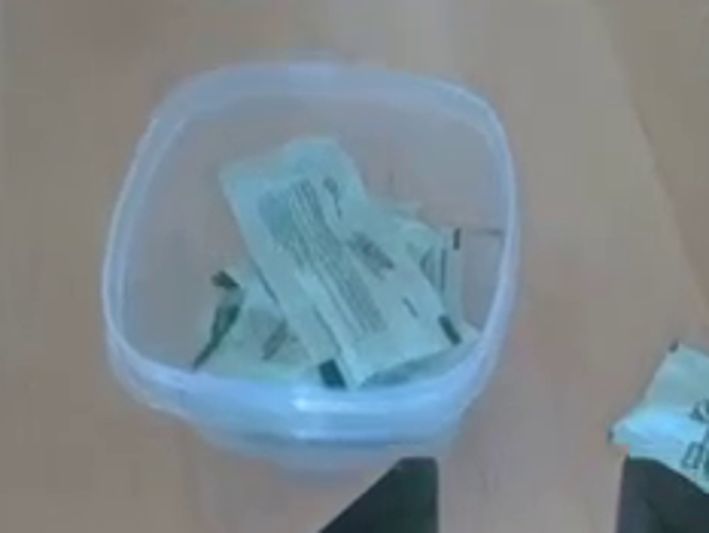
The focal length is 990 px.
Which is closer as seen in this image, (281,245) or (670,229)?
(281,245)

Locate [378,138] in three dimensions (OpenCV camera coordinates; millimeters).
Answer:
(8, -37, 292)

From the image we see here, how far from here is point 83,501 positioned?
0.779ft

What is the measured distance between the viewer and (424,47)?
0.311m

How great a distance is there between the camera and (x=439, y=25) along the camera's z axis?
31.6cm

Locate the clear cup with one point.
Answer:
(305, 263)

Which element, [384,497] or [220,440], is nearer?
[384,497]

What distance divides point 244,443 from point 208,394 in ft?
0.163

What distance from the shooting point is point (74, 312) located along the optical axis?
0.877 feet

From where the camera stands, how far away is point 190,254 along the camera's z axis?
244 mm

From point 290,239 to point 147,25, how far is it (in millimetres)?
131

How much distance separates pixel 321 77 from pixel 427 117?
68 millimetres

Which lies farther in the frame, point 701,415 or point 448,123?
point 448,123

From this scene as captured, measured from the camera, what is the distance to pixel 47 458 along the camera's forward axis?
24.4cm

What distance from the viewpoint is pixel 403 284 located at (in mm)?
222

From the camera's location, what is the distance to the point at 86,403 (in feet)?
0.827

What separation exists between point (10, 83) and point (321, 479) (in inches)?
6.49

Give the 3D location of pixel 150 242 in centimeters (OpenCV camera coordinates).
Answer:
(-4.5, -0.5, 22.7)
